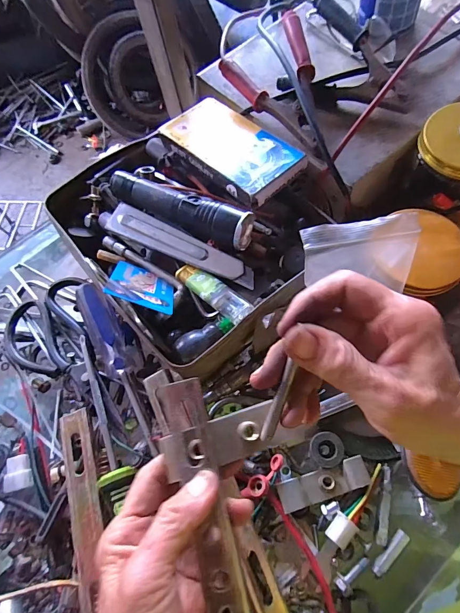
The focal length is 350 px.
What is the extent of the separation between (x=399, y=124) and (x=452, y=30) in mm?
140

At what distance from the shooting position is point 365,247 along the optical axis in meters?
0.270

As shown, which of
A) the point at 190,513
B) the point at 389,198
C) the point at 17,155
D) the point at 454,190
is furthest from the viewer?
the point at 17,155

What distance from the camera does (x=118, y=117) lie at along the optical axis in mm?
1966

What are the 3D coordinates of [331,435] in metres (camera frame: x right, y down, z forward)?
(0.085, 0.108, 0.284)

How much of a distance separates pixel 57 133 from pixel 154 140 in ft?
6.406

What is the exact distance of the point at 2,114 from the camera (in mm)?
2049

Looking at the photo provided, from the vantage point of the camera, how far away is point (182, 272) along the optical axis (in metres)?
0.327

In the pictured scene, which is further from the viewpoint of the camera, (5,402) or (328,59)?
(328,59)

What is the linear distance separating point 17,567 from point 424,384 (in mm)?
334

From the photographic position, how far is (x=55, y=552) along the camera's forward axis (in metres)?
0.284

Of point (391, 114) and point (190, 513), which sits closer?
point (190, 513)

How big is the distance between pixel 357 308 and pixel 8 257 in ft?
1.343

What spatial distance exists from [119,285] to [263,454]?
188mm

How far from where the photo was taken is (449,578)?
10.11 inches

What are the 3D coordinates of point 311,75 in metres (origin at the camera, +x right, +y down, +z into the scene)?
(0.080, -0.225, 0.341)

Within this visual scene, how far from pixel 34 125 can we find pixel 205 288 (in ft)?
7.317

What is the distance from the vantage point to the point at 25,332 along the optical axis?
367mm

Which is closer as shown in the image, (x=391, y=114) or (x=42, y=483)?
(x=42, y=483)

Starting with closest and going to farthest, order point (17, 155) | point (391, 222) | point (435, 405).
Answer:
point (435, 405)
point (391, 222)
point (17, 155)

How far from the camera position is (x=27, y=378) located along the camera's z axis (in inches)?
13.56

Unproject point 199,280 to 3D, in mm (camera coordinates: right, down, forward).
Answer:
(-27, -23, 316)

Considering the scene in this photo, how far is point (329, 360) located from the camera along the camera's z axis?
0.545 ft
